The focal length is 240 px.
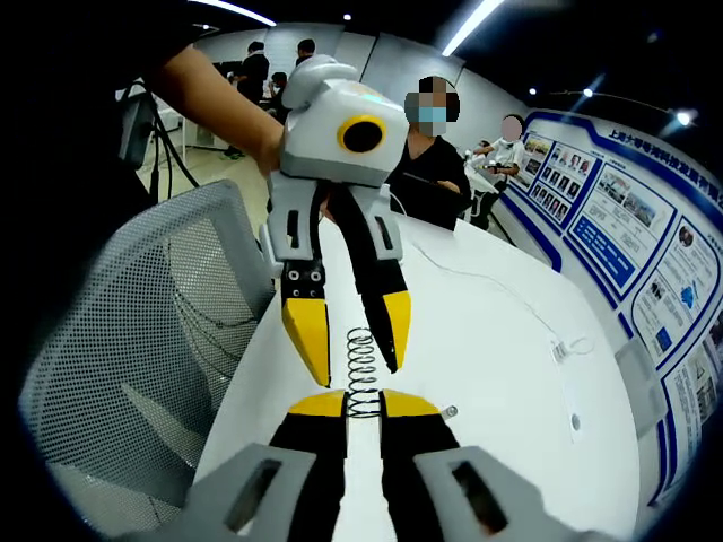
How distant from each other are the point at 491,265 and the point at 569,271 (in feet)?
7.684

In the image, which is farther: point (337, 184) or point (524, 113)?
point (524, 113)

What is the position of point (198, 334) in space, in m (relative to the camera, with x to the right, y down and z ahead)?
(-0.192, 0.063, 0.218)

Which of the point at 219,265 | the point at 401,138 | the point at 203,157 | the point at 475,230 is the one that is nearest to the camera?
the point at 401,138

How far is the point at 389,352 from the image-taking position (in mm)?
136

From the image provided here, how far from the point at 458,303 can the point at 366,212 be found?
332 mm

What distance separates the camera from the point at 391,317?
13.7 centimetres

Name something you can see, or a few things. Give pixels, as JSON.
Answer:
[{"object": "thin wire spring", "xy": [362, 366]}]

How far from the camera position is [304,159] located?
125 millimetres

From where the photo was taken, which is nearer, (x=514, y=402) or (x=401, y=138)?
(x=401, y=138)

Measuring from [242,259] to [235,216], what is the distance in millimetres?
56

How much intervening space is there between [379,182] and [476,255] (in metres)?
0.531

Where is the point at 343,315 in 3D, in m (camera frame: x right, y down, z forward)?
(-0.030, 0.049, 0.321)

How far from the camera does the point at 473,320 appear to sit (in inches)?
15.76

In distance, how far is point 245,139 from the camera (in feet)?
0.638

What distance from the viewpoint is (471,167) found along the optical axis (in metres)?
2.442

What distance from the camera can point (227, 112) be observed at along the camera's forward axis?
6.93 inches

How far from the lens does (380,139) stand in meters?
0.121
